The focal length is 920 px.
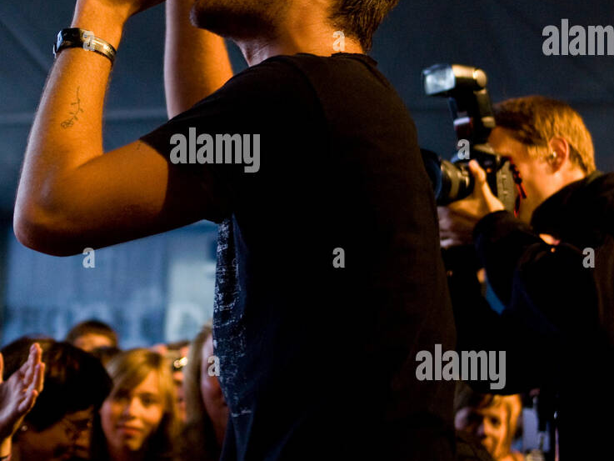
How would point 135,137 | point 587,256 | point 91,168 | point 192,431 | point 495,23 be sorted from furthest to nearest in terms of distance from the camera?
point 135,137, point 495,23, point 192,431, point 587,256, point 91,168

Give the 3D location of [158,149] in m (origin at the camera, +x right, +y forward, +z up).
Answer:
(-0.17, 1.07, 0.09)

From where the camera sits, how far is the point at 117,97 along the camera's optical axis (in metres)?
8.44

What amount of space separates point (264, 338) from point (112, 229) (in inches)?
8.7

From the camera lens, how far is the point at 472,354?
245 centimetres

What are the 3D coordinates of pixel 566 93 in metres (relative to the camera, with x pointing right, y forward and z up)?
(2.15, 7.87, 1.14)

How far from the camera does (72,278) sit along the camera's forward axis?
1075 cm

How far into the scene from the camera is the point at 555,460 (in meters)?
2.35

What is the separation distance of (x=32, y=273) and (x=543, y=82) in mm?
6312

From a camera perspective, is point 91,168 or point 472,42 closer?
point 91,168

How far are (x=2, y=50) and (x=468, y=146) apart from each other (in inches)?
254

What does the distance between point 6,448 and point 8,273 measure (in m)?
9.09

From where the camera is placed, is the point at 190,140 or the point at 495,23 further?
the point at 495,23

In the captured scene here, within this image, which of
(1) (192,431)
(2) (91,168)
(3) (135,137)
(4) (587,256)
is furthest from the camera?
(3) (135,137)

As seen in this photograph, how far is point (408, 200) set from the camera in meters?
1.15

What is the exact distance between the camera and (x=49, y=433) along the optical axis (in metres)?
2.71

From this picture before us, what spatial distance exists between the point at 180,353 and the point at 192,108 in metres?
3.36

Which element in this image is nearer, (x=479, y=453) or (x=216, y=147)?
(x=216, y=147)

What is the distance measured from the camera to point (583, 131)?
250 cm

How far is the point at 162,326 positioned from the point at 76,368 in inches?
311

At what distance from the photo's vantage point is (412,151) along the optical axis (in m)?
1.19

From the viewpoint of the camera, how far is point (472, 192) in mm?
2298

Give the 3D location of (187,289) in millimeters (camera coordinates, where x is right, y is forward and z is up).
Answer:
(-1374, 10574, -683)
